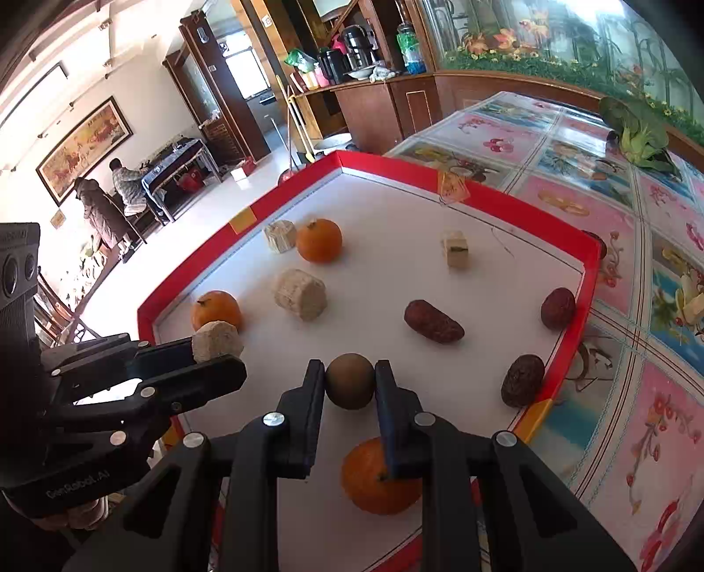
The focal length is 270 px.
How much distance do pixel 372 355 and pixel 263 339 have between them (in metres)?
0.070

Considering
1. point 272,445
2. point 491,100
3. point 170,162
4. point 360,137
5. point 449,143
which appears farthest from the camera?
point 170,162

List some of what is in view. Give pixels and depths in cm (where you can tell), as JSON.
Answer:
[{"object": "green vegetable", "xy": [638, 132]}, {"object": "beige cut chunk", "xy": [217, 341], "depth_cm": 11.5}, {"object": "small brown round fruit", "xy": [350, 381], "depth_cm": 10.9}, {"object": "orange", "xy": [216, 309], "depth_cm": 15.5}, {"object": "flowered cloth", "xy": [638, 229]}, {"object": "red-rimmed white tray", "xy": [590, 282]}]

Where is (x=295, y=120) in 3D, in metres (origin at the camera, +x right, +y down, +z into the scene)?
(-0.403, -1.316, 1.681)

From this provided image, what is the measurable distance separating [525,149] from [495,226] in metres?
0.181

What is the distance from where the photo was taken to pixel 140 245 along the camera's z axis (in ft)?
8.903

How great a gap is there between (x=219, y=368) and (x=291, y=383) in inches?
1.87

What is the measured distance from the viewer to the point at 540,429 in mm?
94

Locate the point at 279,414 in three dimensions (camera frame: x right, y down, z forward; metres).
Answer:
(-0.022, 0.037, 0.078)

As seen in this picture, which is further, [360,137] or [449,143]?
[360,137]

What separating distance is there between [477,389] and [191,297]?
232 mm

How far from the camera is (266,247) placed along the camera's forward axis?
0.224m

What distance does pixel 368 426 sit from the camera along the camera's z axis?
11.7 cm

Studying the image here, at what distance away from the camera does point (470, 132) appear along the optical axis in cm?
28.7

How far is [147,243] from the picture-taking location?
2.638 metres

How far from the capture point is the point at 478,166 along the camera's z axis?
0.777ft

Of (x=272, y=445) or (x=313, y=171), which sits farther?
(x=313, y=171)

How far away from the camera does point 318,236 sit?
0.567 ft
